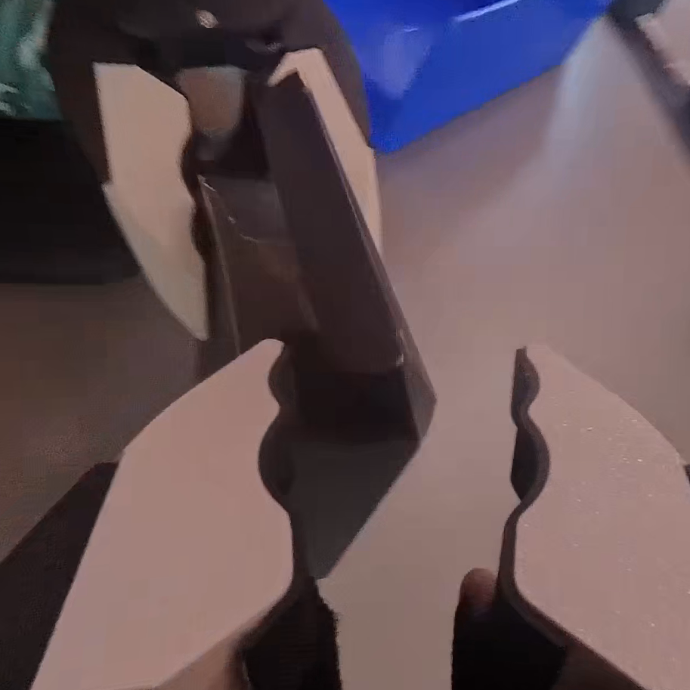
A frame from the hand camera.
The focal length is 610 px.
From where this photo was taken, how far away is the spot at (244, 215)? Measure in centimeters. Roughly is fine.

About 20 cm from the camera.

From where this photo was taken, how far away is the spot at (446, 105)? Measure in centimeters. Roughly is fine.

About 42 cm from the camera.

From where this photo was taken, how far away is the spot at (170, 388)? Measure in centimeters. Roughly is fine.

About 29 cm from the camera.

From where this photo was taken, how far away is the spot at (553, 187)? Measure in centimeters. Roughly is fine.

About 45 cm from the camera.

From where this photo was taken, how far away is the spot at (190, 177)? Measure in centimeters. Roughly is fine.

About 22 cm from the camera.

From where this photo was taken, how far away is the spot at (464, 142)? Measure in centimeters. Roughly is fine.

About 45 cm from the camera.

